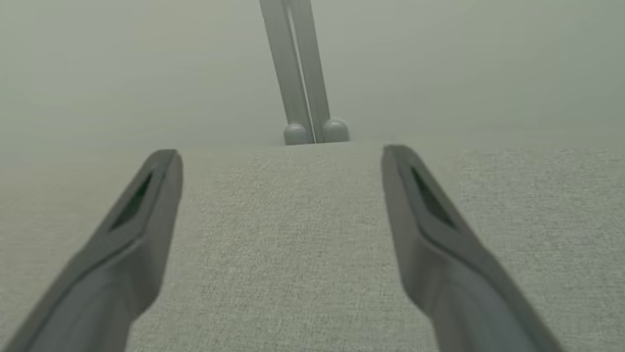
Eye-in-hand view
Farther one, the point at (174, 26) or the point at (79, 129)?
the point at (79, 129)
Where along the depth axis is the point at (2, 222), counting from the camera?
0.449 m
Of the two, the point at (426, 193) and the point at (54, 115), which is closest to the camera?
the point at (426, 193)
Range to the point at (351, 15)?
0.721 m
what is distance between the point at (2, 222) and the point at (426, 193)
0.470 m
Need depth of the point at (525, 135) from the camera.
0.443 m
